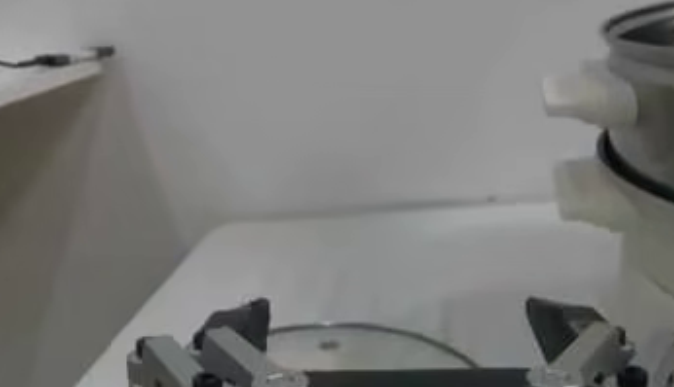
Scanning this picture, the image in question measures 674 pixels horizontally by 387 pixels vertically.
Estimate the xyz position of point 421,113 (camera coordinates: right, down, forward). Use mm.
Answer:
(93, -87, 695)

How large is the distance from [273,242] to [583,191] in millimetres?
398

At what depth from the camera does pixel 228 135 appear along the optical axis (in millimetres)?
745

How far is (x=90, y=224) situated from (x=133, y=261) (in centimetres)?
7.0

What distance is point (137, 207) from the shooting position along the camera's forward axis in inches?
31.36

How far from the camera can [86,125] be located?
0.77 meters

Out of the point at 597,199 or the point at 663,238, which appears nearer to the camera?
the point at 663,238

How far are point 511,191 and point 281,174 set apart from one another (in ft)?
0.86

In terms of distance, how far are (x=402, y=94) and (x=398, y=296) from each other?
0.793 ft

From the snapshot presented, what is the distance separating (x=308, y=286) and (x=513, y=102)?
11.51 inches

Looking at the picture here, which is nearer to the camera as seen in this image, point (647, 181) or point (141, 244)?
point (647, 181)

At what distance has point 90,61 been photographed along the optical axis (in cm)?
71.4

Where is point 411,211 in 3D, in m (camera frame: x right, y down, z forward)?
(0.085, 0.019, 0.722)

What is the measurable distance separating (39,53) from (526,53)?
55.6 cm

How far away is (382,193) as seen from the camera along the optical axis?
2.408 feet

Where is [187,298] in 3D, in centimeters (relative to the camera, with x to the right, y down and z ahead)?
(-13.8, 9.7, 60.8)

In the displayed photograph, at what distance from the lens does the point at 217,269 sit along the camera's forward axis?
0.66 metres

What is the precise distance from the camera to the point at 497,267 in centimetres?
57.4

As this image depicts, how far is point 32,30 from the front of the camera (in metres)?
0.75

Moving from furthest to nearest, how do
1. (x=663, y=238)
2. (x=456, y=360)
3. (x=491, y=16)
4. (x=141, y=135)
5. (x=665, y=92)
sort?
1. (x=141, y=135)
2. (x=491, y=16)
3. (x=456, y=360)
4. (x=663, y=238)
5. (x=665, y=92)

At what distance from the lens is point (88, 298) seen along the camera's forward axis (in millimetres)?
854

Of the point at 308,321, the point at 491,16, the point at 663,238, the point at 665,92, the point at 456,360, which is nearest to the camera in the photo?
the point at 665,92

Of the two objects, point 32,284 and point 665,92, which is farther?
point 32,284
